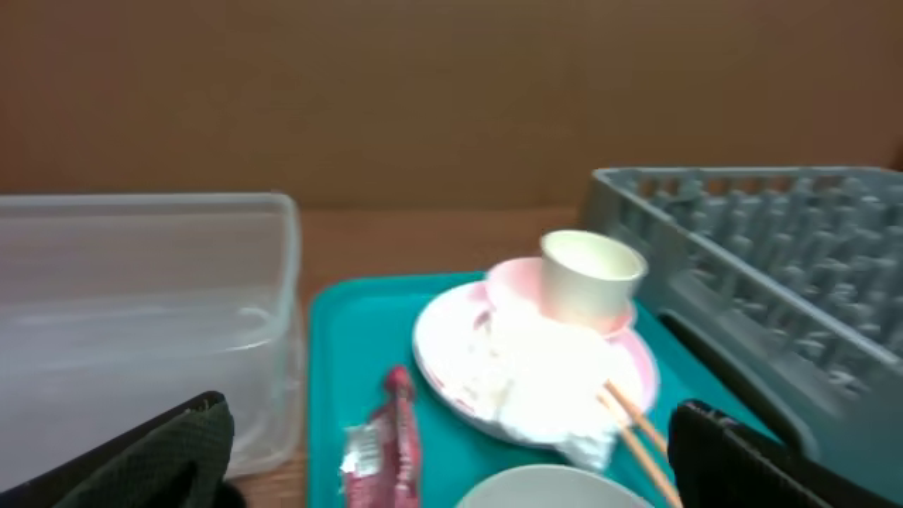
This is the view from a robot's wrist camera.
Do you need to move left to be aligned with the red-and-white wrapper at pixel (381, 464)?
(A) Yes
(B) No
A
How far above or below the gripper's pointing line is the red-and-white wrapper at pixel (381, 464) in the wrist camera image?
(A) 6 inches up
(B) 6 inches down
B
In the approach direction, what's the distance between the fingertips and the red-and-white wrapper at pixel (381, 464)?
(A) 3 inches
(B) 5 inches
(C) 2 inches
B
